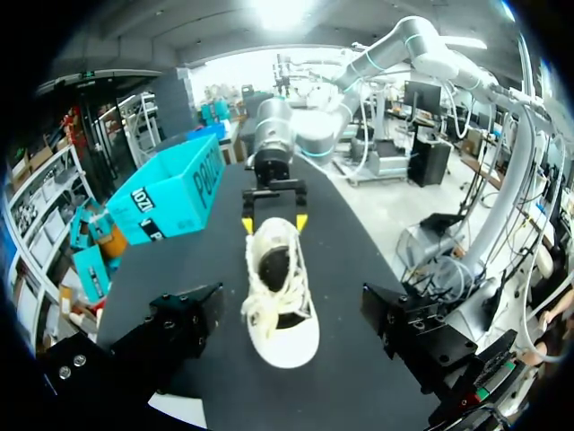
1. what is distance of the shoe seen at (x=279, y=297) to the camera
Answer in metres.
0.219 metres
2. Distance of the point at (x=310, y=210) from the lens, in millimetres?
470 millimetres
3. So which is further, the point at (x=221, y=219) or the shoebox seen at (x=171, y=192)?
the point at (x=221, y=219)
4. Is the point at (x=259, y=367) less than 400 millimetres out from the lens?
yep
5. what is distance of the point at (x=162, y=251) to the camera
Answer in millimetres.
394 millimetres
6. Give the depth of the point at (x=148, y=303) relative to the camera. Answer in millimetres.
281 millimetres
